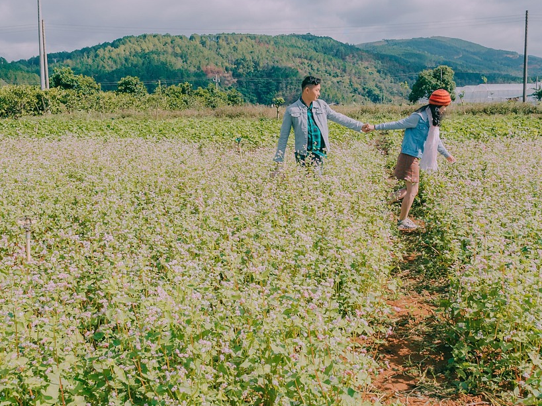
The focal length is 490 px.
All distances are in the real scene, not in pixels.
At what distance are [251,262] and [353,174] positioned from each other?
451 centimetres

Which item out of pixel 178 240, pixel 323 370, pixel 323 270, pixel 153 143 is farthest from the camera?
pixel 153 143

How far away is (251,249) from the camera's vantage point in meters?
5.19

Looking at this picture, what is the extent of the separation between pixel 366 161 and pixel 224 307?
27.3ft

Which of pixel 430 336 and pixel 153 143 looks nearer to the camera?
pixel 430 336

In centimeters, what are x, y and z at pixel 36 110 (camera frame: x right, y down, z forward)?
(-1672, -664, 3389)

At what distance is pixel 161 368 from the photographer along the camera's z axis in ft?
10.1

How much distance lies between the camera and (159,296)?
10.9 feet

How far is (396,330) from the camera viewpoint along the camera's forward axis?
503cm

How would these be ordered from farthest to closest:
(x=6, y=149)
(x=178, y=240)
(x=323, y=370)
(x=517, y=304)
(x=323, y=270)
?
(x=6, y=149)
(x=178, y=240)
(x=323, y=270)
(x=517, y=304)
(x=323, y=370)

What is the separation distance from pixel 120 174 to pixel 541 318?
23.1ft

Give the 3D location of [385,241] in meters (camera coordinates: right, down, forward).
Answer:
(1.30, 0.44, 5.62)

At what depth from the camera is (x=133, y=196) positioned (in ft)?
24.7

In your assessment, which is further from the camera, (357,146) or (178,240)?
(357,146)

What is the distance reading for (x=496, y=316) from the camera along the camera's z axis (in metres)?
4.07

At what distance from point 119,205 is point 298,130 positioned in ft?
11.4

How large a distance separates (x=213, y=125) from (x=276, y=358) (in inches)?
842

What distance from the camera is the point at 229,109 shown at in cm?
3469

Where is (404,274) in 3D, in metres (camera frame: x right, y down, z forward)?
(1.73, 0.93, 6.46)

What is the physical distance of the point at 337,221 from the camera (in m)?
6.10

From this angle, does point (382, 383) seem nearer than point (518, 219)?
Yes

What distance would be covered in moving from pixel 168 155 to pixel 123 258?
662 centimetres

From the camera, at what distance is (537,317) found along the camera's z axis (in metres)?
3.90
